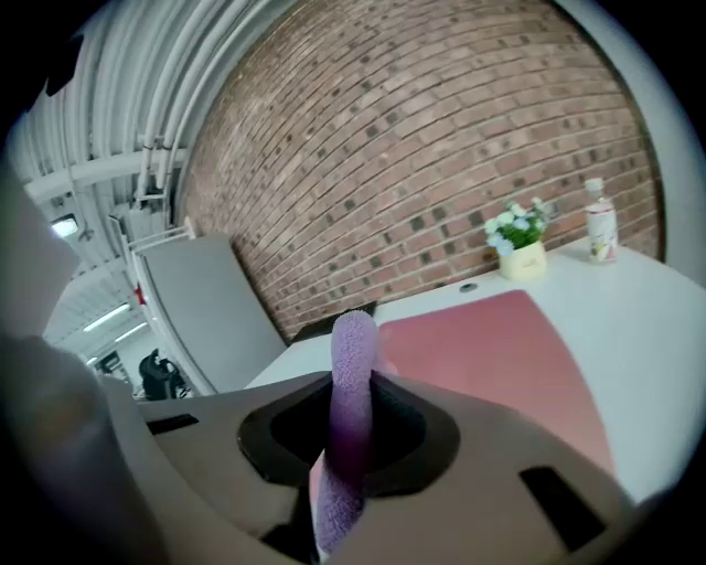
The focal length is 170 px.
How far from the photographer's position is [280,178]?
2.110ft

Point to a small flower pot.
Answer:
(519, 253)

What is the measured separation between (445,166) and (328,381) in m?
0.605

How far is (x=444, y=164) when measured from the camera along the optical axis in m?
0.402

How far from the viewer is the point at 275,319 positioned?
107.4 cm

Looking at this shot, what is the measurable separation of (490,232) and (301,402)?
467mm

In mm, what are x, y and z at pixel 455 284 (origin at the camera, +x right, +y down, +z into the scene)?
(342, -13, 507)

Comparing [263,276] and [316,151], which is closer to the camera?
[316,151]

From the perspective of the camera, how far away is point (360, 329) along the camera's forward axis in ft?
0.334

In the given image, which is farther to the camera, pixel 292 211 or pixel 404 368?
pixel 292 211

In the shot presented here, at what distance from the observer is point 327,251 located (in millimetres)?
696

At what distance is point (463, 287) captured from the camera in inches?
17.79

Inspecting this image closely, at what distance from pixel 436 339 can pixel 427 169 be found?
0.492 metres

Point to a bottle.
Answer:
[598,232]

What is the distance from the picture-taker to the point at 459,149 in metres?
0.361

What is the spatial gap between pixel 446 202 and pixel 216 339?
3.728ft

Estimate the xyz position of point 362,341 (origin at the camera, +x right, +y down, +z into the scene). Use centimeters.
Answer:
(0.6, 3.3, 9.8)

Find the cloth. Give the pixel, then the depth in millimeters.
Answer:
(354,342), 98 millimeters

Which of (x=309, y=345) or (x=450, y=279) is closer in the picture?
(x=450, y=279)

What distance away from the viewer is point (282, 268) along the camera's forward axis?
852 millimetres
